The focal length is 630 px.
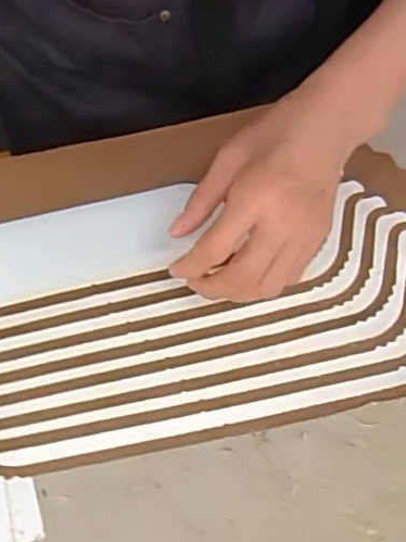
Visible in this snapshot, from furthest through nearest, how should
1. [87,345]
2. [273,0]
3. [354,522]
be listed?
[273,0]
[87,345]
[354,522]

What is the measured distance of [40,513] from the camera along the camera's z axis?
1.207ft

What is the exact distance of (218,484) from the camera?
1.252 ft

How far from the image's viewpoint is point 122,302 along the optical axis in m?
0.424

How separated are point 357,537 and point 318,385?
8.8 centimetres

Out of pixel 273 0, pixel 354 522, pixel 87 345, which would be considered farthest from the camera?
pixel 273 0

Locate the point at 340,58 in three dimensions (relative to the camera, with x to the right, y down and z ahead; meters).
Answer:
(0.081, -0.127, 0.374)

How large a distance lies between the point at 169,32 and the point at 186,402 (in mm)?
275

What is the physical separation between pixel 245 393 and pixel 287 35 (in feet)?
1.043

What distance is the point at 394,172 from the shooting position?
19.04 inches

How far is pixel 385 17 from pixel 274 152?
4.15 inches

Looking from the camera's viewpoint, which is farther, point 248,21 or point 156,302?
point 248,21

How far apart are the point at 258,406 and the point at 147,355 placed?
7.8cm

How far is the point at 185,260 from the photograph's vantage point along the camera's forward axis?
37.6cm

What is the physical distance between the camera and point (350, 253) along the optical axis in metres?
0.448

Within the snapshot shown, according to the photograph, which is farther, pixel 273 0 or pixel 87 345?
pixel 273 0

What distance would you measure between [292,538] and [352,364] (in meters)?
0.111

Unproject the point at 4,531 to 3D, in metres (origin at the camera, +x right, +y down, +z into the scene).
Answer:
(-0.114, 0.148, 0.362)

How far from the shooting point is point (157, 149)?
1.668ft

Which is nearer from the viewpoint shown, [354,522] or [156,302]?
[354,522]

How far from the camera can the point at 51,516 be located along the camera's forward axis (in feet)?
1.207

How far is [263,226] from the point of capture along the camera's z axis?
359 millimetres

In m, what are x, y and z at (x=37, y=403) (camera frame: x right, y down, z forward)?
(-0.105, 0.083, 0.397)
